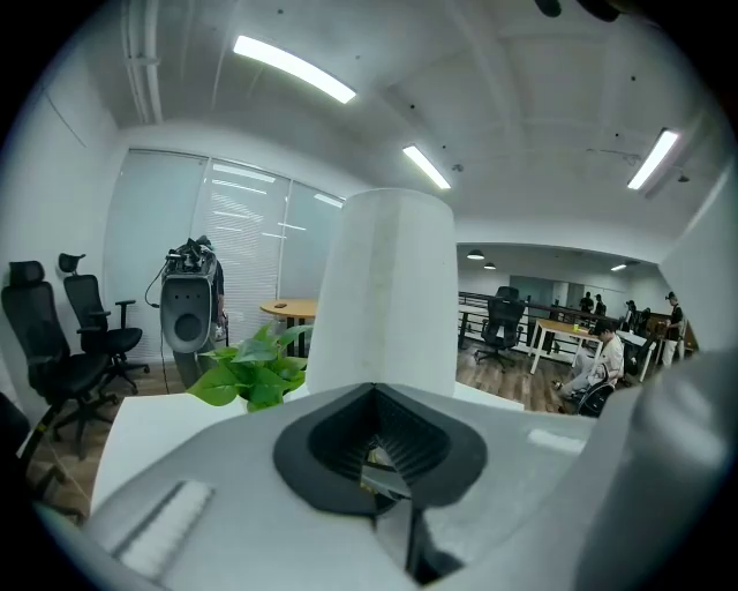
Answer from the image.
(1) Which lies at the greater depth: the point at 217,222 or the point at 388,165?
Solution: the point at 388,165
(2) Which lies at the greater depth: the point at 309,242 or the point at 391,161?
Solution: the point at 391,161
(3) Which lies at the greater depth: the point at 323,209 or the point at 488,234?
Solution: the point at 488,234
